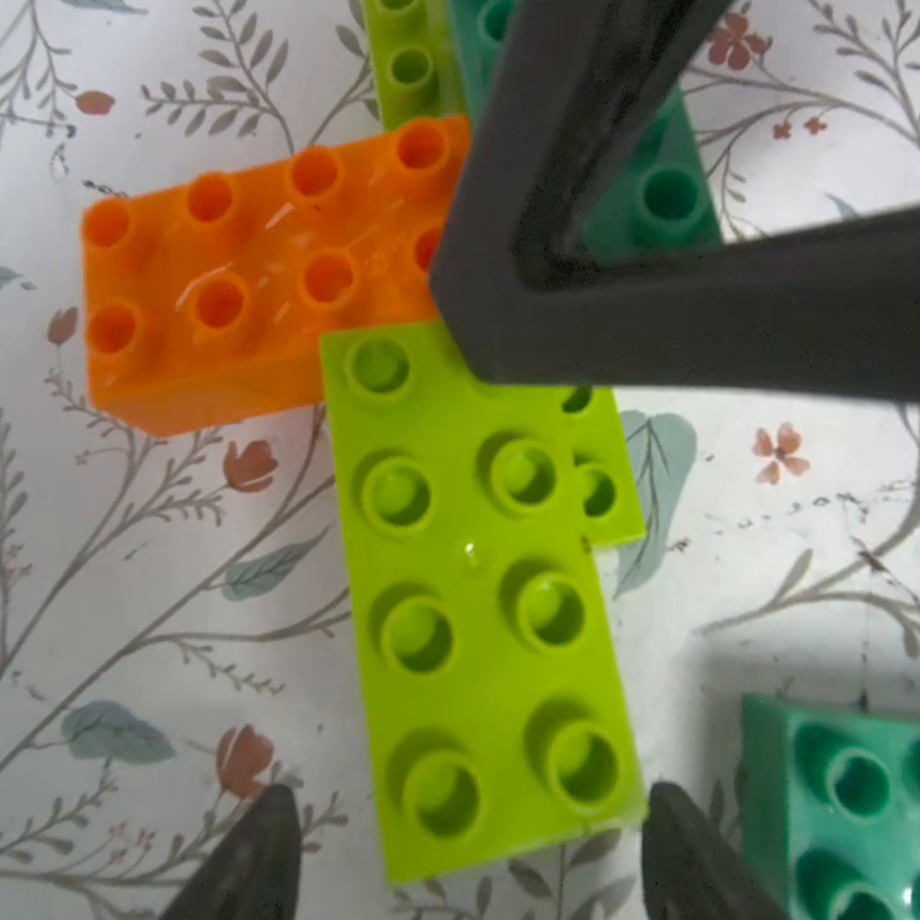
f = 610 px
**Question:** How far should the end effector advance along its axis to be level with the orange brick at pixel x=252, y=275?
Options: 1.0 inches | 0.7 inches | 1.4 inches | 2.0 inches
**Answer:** 1.4 inches

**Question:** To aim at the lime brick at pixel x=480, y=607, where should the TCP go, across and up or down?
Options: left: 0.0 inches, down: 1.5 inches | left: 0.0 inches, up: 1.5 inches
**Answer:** left: 0.0 inches, up: 1.5 inches

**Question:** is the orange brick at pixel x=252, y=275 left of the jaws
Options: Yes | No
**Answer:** Yes

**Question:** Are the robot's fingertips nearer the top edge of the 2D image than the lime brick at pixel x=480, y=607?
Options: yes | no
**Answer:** no

